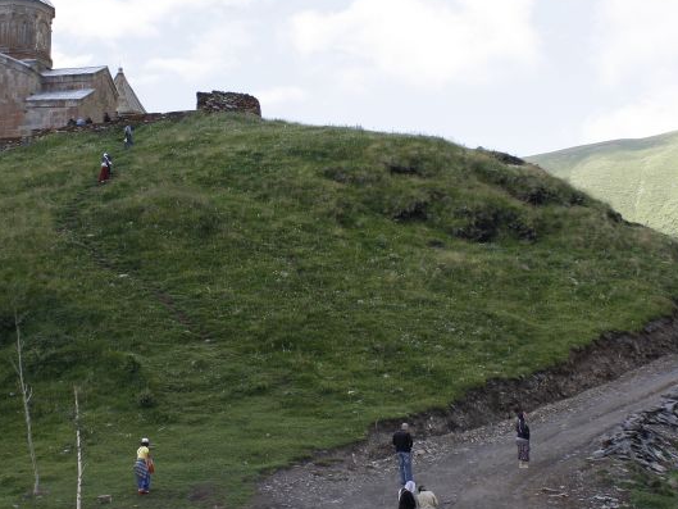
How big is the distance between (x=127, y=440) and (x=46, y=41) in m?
55.4

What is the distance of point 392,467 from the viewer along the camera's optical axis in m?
26.8

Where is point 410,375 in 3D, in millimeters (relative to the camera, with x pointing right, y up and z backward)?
(2553, -4308, -33599)

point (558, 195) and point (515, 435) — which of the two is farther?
point (558, 195)

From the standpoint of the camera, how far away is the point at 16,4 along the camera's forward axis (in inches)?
2944

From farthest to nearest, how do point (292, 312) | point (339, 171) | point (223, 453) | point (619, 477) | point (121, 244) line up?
1. point (339, 171)
2. point (121, 244)
3. point (292, 312)
4. point (223, 453)
5. point (619, 477)

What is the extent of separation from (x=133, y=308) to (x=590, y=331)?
734 inches

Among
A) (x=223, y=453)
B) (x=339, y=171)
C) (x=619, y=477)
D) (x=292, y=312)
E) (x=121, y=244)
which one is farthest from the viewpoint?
(x=339, y=171)

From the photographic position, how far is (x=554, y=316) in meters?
40.2

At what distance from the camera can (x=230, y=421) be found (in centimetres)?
3018

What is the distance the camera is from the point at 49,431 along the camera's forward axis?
30.4 metres

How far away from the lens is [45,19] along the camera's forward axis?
7632cm

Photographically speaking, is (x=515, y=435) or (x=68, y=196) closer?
(x=515, y=435)

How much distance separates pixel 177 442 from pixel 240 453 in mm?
2438

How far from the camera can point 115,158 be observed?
5877 cm

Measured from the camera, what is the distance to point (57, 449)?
29.0 metres

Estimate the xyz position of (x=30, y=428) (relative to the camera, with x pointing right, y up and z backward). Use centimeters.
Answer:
(-965, -544, -2889)

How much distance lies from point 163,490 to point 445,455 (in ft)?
27.7

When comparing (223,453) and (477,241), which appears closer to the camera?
(223,453)

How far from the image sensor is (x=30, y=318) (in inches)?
1485

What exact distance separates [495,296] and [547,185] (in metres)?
17.1

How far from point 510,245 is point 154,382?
2306 cm

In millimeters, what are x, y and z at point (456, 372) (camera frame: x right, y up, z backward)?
(4207, -4225, -33728)
